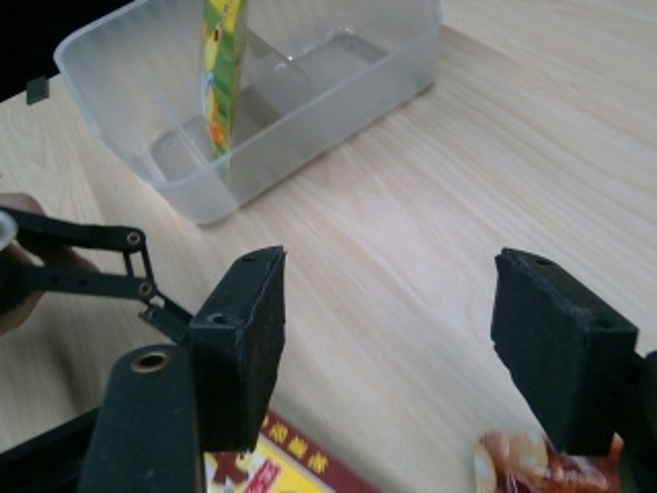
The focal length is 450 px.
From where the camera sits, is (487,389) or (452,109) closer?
(487,389)

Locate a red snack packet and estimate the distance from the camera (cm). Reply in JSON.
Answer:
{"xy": [528, 467], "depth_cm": 17.6}

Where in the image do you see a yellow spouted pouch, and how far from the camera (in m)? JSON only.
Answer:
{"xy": [222, 72], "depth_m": 0.248}

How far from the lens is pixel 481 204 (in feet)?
0.872

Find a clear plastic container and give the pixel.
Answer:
(118, 83)

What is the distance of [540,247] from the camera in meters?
0.240

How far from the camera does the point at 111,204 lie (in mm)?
342

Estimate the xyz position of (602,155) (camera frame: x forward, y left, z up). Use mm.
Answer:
(267, -169, 56)

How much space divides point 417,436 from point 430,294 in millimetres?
73

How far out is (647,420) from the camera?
62mm

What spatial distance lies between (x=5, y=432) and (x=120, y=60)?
0.823 ft

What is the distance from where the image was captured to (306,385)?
22.5 centimetres

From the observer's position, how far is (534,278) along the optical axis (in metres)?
0.084

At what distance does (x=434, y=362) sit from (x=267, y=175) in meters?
0.159

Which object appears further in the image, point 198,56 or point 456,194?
point 198,56

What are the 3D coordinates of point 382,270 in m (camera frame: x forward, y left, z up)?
(0.255, -0.031, -0.014)

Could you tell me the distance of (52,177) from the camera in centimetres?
37.9

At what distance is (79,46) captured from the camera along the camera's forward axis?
0.308 meters

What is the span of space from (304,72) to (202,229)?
0.563 feet

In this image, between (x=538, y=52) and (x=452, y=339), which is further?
(x=538, y=52)
